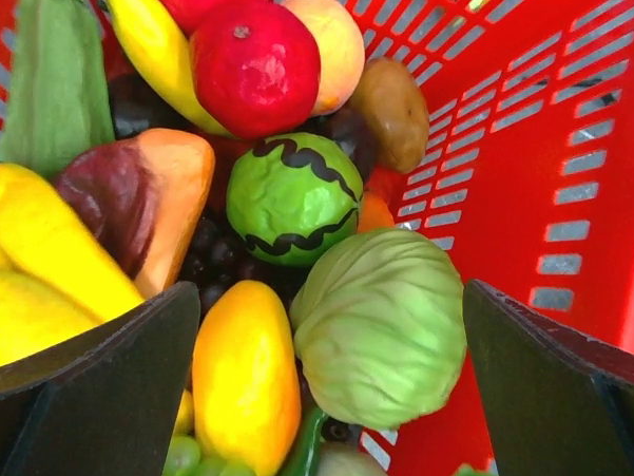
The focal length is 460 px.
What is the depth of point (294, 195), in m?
0.238
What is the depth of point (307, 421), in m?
0.237
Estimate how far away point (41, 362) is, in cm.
8.4
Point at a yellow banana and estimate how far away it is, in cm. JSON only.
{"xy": [152, 39], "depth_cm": 24.8}
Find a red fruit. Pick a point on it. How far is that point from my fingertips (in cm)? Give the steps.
Where the fingertips would meet: at (329, 290), depth: about 14.9 cm
Red fruit: at (254, 48), depth: about 22.7 cm
Forward = object depth - fingertip depth = 22.7 - 14.9 = 7.8 cm
Right of the fingertips: about -3.8 cm
Down from the fingertips: about -11.1 cm
Straight-line distance = sqrt(forward^2 + right^2 + down^2) = sqrt(7.8^2 + (-3.8)^2 + (-11.1)^2) = 14.1 cm
